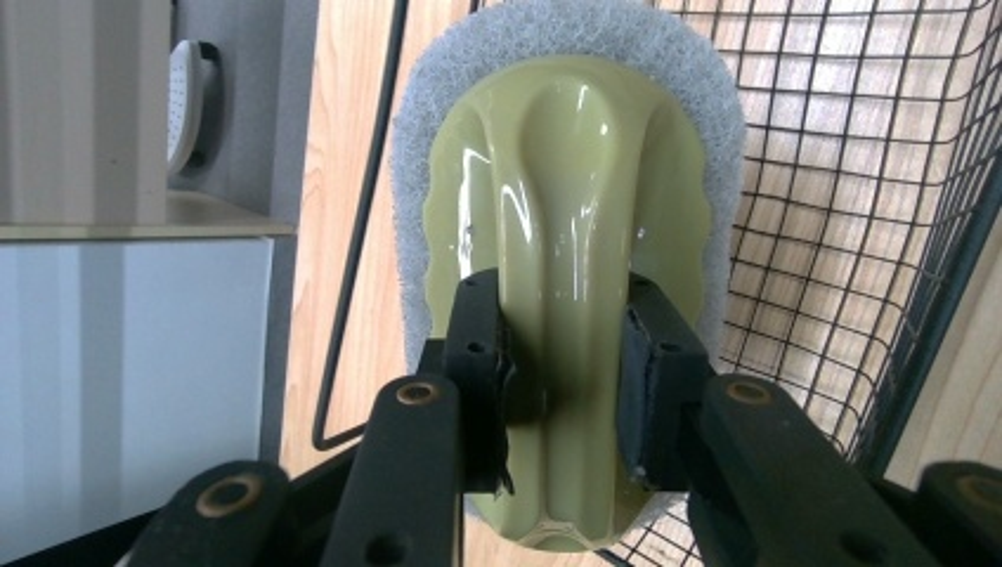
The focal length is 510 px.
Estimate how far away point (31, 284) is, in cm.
97.8
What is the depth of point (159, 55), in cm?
108.4
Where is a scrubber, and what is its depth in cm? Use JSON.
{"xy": [568, 135], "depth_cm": 8.5}
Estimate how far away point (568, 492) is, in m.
0.091
